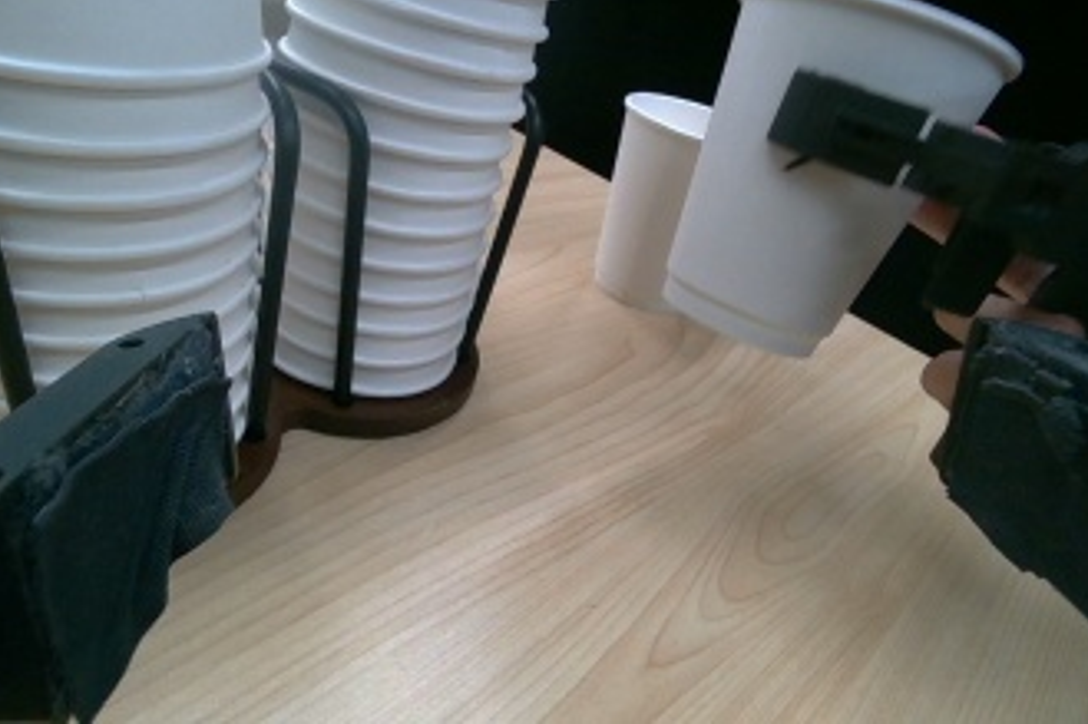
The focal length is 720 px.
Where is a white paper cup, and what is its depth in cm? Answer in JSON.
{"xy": [626, 236], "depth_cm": 41.4}
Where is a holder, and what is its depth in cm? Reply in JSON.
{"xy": [292, 404], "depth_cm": 27.0}
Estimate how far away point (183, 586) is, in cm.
20.9
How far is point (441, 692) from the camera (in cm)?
20.1
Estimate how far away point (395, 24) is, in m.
0.212
